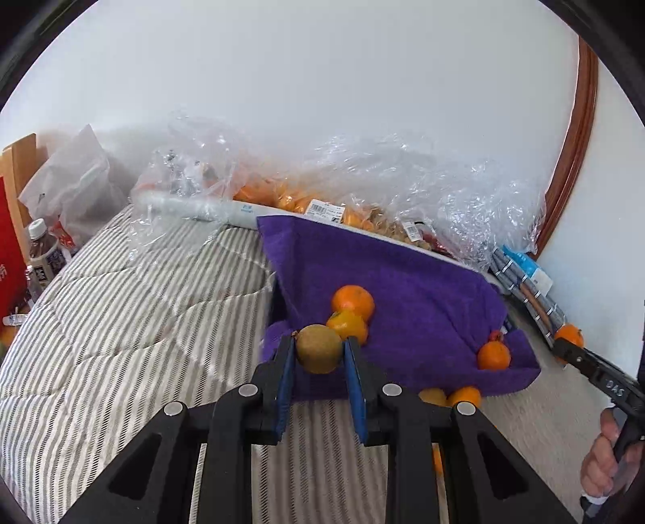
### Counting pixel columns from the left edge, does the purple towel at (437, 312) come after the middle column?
yes

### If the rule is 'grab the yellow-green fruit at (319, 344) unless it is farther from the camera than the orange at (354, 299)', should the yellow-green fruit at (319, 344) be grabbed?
yes

